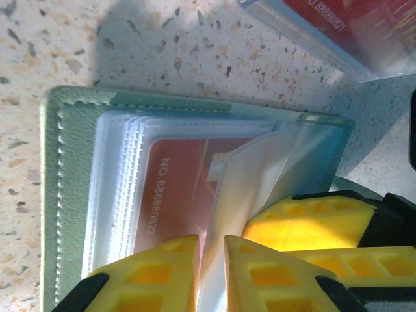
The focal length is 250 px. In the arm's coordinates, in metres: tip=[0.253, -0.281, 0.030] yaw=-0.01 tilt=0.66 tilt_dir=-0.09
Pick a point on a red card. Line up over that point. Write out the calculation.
Red card: pixel (178, 196)
Spot straight below the gripper: (197, 234)
Offset right in the picture ~ -0.005 m
Offset up in the picture ~ 0.020 m
Picture right, in the arm's axes = (cos(yaw), sin(yaw)) = (cos(-0.01), sin(-0.01)) = (1.000, -0.010)
Picture up, in the arm's axes = (-sin(yaw), cos(yaw)) = (0.010, 1.000)
Move = offset right * picture right + offset up * picture up = -0.005 * (1.000, -0.010) + 0.020 * (0.010, 1.000) = (-0.005, 0.020) m
Target = tip + move = (0.253, -0.281) + (-0.005, 0.020) = (0.248, -0.261) m
Length of the move = sqrt((-0.005)**2 + 0.020**2) = 0.021 m
Lined up before the move (within 0.02 m)? 0.021 >= 0.02, so no
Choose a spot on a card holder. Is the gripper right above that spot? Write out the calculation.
Card holder: pixel (68, 196)
Spot straight below the gripper: (197, 234)
Offset right in the picture ~ -0.037 m
Offset up in the picture ~ 0.032 m
Picture right, in the arm's axes = (cos(yaw), sin(yaw)) = (cos(-0.01), sin(-0.01)) = (1.000, -0.010)
Picture up, in the arm's axes = (-sin(yaw), cos(yaw)) = (0.010, 1.000)
Move = offset right * picture right + offset up * picture up = -0.037 * (1.000, -0.010) + 0.032 * (0.010, 1.000) = (-0.037, 0.032) m
Target = tip + move = (0.253, -0.281) + (-0.037, 0.032) = (0.216, -0.249) m
Length of the move = sqrt((-0.037)**2 + 0.032**2) = 0.049 m
Lined up (within 0.02 m)? 0.049 >= 0.02, so no
